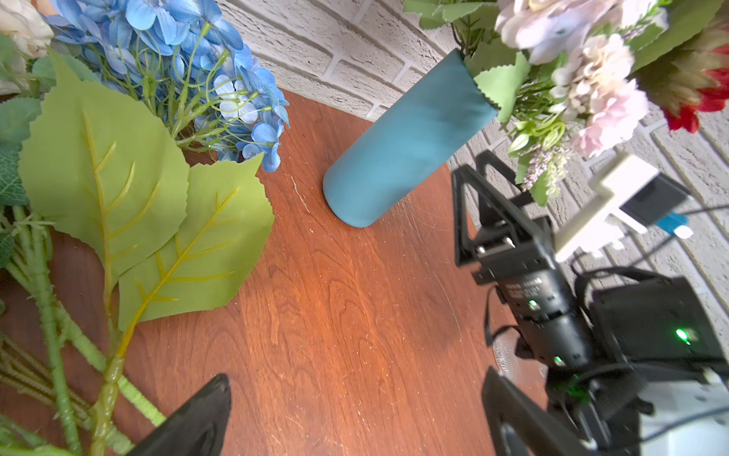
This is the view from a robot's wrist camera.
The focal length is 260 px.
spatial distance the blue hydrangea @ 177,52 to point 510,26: 24.6 cm
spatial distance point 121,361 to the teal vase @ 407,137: 28.3 cm
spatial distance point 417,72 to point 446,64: 32.6 cm
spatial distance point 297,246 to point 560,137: 25.9 cm
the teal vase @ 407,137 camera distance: 26.8 cm
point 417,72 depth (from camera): 51.4 cm
